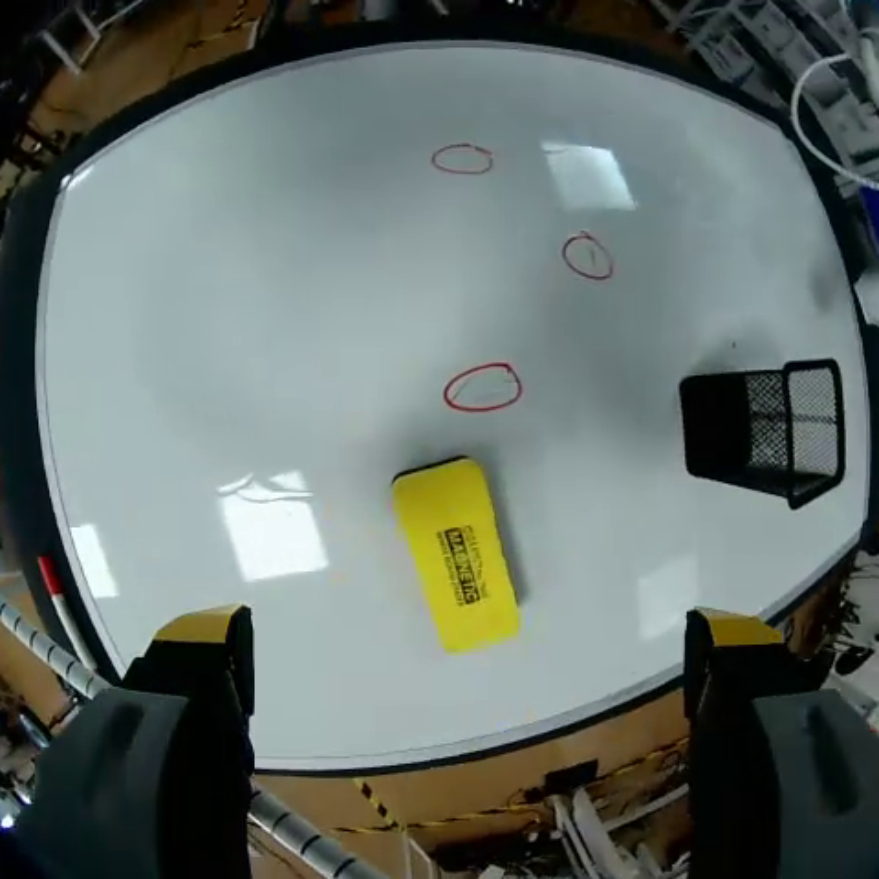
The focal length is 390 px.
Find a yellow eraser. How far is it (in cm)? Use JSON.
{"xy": [445, 511], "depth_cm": 19.6}
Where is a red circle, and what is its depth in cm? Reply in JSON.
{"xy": [453, 147], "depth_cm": 20.4}
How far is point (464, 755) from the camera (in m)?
0.238
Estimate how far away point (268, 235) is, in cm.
19.1
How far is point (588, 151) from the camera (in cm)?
21.8
